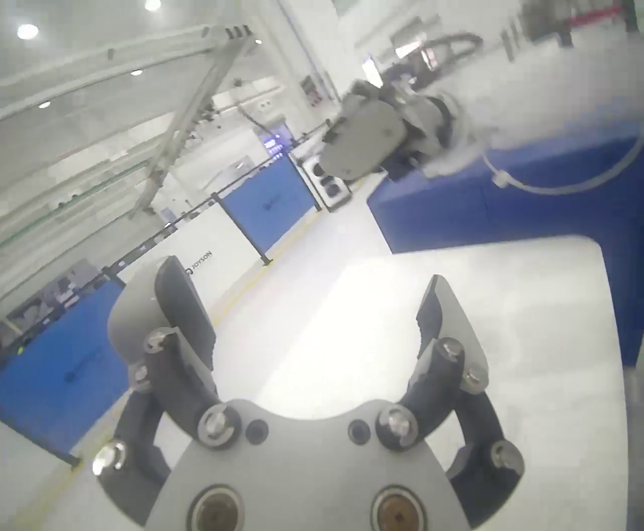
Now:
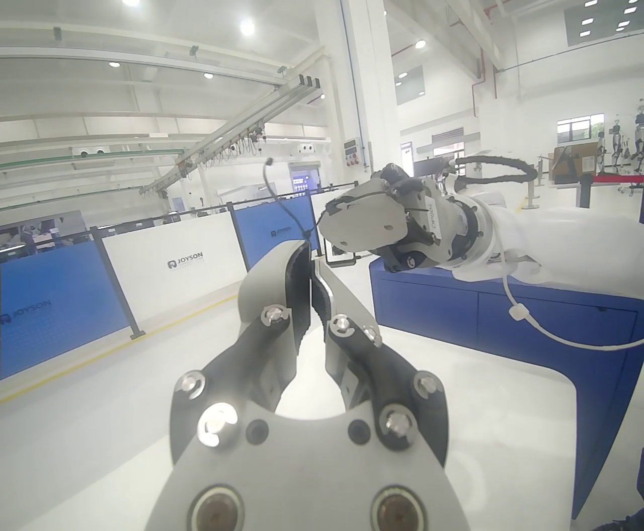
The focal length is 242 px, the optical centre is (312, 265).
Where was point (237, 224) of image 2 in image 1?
[230, 211]
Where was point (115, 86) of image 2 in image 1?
[56, 126]
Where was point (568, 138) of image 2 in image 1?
out of view
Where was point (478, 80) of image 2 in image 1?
out of view
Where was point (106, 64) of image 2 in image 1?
[38, 108]
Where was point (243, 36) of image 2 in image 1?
[152, 13]
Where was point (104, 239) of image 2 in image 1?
[119, 274]
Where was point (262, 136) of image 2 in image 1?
[215, 111]
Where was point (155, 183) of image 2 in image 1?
[138, 204]
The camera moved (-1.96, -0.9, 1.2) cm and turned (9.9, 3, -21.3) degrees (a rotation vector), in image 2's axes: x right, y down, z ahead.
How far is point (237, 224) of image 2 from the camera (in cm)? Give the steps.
Same point in image 1: (230, 211)
Lens distortion: small
With the camera's turn undone = (230, 211) rotated by (-9.9, -3, 21.3) degrees = (236, 224)
Shift in x = 236 - 237 = -1 px, too small to triangulate
Depth by eye ~ 323.6 cm
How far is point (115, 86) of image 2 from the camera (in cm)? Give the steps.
Same point in image 1: (56, 126)
Lens distortion: too large to triangulate
Depth by eye ~ 397.4 cm
